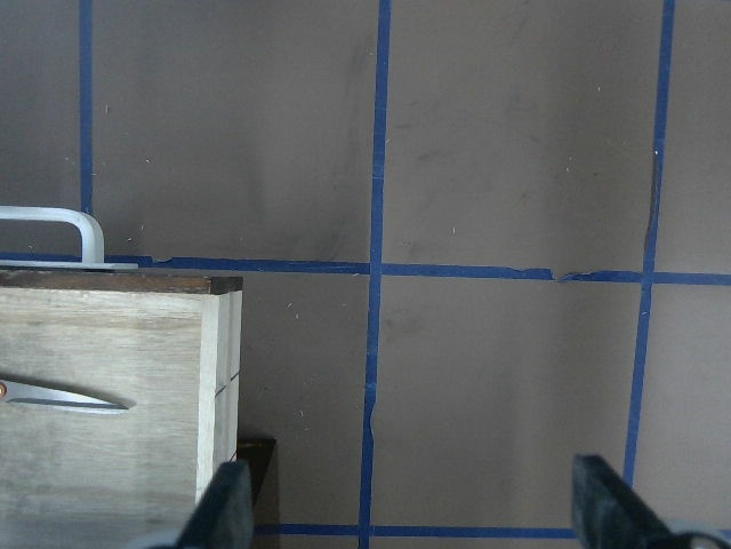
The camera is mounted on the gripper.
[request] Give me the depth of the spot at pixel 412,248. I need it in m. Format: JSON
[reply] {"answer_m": 0.454}
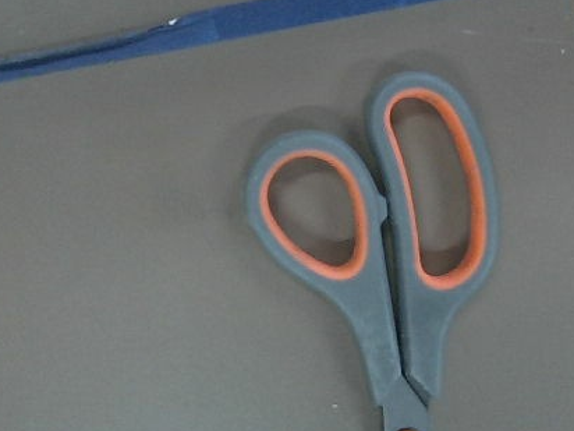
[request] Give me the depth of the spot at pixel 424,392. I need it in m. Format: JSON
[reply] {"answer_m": 0.213}
